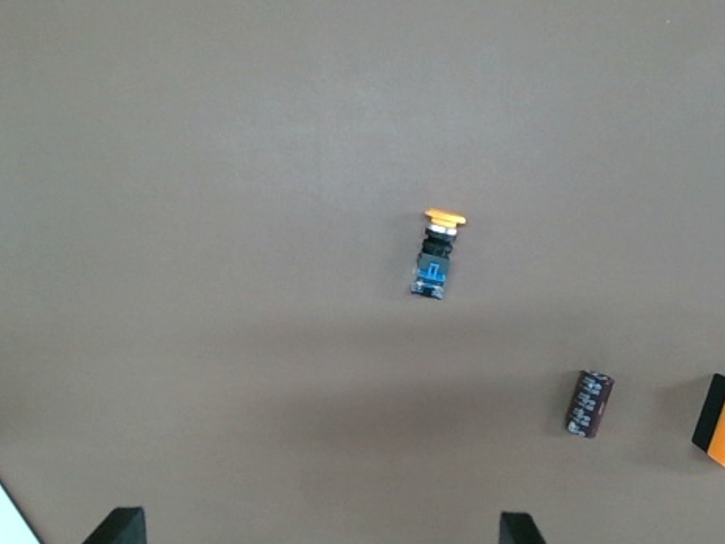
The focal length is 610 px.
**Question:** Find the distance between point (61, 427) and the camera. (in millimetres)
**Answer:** ~626mm

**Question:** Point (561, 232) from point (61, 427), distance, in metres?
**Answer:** ~0.549m

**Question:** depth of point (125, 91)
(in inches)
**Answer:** ~23.3in

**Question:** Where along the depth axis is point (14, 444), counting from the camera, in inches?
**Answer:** ~24.8in

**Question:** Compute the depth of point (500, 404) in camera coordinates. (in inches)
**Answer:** ~23.9in

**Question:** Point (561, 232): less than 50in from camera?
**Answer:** Yes

